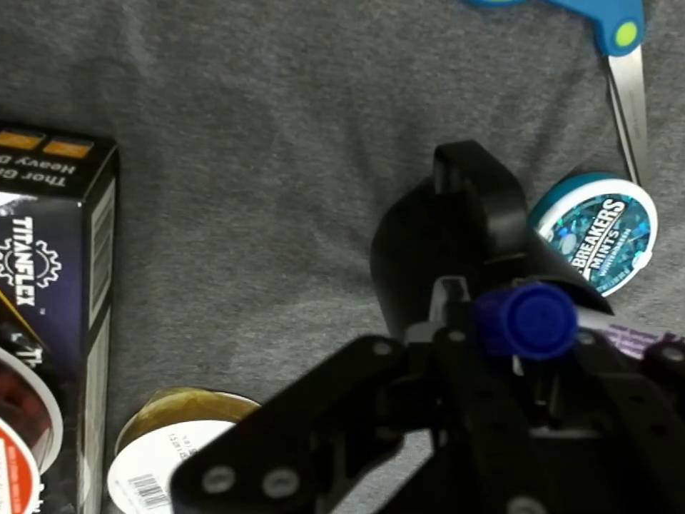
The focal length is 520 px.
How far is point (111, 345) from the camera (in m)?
0.28
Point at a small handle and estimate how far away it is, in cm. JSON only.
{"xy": [468, 172], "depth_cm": 19.8}
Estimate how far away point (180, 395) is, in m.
0.30
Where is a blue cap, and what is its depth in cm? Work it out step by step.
Pixel: (525, 315)
Edges: (475, 324), (577, 319)
Size in the image = √((577 - 475)² + (324 - 319)²) = 102 px
Physical size ≈ 2.6 cm
Depth = focal length × physical size / size in the image = 520 × 2.6 / 102 = 13.3 cm
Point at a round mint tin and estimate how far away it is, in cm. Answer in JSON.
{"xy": [595, 213], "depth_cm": 28.1}
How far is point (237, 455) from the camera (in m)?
0.09
